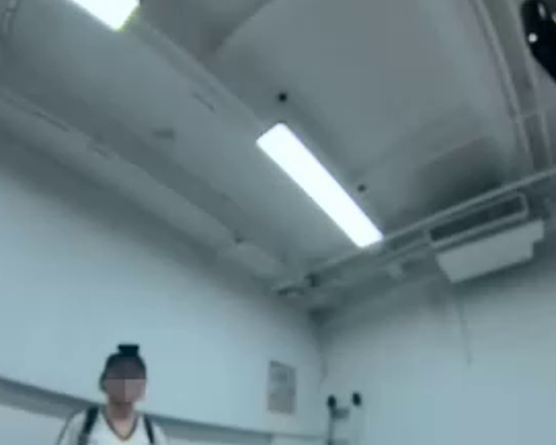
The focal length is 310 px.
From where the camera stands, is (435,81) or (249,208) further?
(249,208)

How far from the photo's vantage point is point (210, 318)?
110.25 inches

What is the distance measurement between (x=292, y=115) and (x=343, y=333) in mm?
2636

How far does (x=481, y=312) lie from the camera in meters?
2.672

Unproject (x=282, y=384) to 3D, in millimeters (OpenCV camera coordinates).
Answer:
(10, 1730, 3028)

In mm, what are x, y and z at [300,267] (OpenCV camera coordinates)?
(246, 490, 3424)

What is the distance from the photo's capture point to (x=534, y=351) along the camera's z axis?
208.0 centimetres

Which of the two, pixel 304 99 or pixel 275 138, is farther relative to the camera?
pixel 304 99

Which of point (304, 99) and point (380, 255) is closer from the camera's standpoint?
point (304, 99)

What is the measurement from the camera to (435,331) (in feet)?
9.493

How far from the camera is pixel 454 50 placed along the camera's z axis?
6.380 ft

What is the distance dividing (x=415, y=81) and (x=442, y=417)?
116.07 inches

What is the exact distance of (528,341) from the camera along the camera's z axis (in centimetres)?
217.6

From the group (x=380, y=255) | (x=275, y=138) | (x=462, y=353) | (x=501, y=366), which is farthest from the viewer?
(x=380, y=255)

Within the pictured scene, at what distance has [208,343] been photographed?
8.684 ft

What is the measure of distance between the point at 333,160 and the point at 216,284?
1602 millimetres

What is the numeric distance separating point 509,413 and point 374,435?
1437 mm

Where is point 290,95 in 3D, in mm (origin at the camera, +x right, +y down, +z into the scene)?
(76, -945, 2369)

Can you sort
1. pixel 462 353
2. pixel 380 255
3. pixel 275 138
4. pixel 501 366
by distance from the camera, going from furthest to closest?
pixel 380 255 → pixel 462 353 → pixel 501 366 → pixel 275 138

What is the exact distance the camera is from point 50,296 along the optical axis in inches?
75.44

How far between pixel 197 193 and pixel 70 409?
1936 mm

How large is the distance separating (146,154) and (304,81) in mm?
1316

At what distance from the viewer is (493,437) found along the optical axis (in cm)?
185.8
